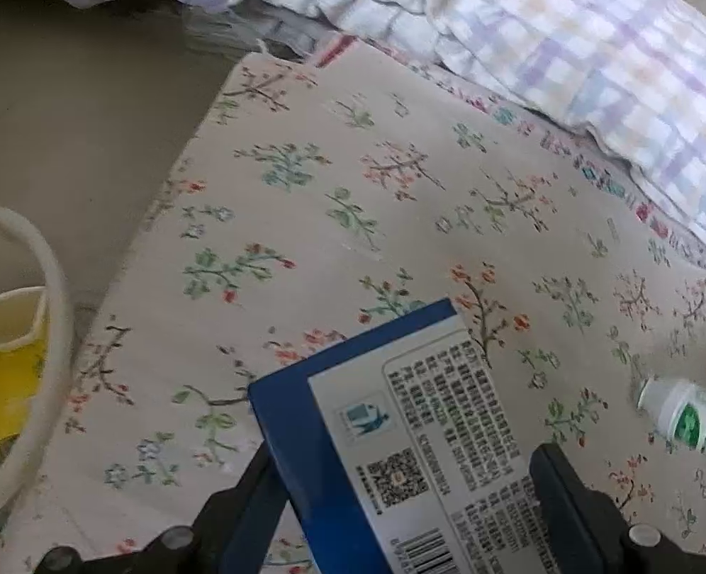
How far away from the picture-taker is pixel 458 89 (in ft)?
1.112

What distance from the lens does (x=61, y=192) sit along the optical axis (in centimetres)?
56.8

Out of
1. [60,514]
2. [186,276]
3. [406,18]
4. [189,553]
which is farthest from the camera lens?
[406,18]

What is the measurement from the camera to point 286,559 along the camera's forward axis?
0.147m

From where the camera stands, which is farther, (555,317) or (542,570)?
(555,317)

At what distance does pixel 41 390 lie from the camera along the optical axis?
0.165 metres

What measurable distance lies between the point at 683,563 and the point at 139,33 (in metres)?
1.172

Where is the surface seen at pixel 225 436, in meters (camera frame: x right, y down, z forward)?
(-0.054, 0.060, 0.168)

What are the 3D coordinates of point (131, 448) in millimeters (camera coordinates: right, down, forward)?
(-94, 63, 155)

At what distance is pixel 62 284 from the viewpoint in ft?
0.638

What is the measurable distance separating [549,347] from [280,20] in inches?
18.73

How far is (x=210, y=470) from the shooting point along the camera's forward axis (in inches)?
6.28

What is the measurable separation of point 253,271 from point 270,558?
132mm

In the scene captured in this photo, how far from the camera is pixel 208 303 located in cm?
19.8

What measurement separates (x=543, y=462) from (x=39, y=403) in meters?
0.208

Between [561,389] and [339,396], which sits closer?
[339,396]

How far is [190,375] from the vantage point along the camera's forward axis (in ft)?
0.584

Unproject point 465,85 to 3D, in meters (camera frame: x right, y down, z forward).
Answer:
(0.091, -0.177, 0.341)

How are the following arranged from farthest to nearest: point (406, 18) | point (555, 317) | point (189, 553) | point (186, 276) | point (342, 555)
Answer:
point (406, 18) → point (555, 317) → point (186, 276) → point (342, 555) → point (189, 553)

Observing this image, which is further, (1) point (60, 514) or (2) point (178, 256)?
(2) point (178, 256)

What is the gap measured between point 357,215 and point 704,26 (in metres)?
0.442

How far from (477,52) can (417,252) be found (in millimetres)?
205

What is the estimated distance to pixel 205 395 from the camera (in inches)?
6.90
